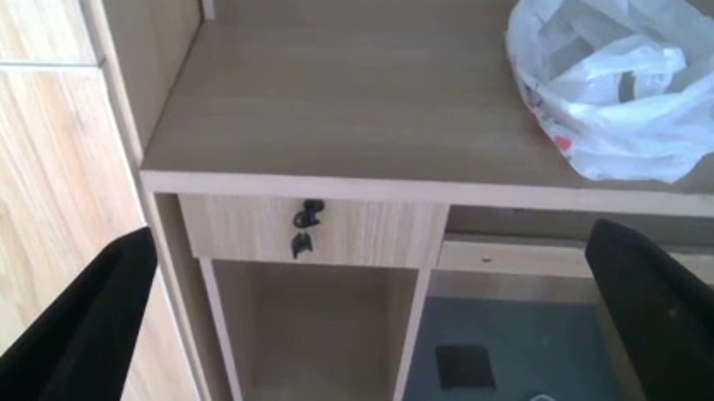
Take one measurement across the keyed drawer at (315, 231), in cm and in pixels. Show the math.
True span: about 27.3 cm
Opposite edges: (187, 226), (441, 236)
Span in pixels = sqrt((441 - 187)^2 + (236 - 226)^2) = 254 px
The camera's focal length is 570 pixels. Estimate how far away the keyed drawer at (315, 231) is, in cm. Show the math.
Depth = focal length * true span / span in pixels = 570 * 27.3 / 254 = 61.3 cm
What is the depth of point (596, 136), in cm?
51.1
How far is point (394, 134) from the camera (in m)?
0.588
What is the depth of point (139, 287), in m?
0.122
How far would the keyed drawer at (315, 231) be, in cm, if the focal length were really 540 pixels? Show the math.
Depth = focal length * true span / span in pixels = 540 * 27.3 / 254 = 58.0 cm
